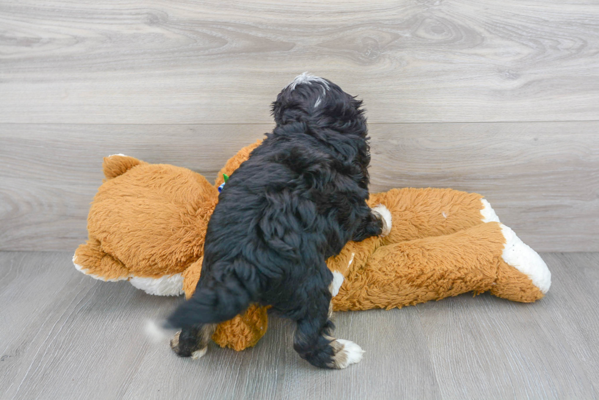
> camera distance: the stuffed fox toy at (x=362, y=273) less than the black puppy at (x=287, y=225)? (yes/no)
No.
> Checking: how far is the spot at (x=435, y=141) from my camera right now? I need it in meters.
0.779
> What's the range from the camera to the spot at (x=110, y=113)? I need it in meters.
0.787
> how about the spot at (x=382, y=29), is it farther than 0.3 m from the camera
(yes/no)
Yes.
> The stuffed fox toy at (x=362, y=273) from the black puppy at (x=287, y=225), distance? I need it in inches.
7.2
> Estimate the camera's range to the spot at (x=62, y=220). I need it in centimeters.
85.8
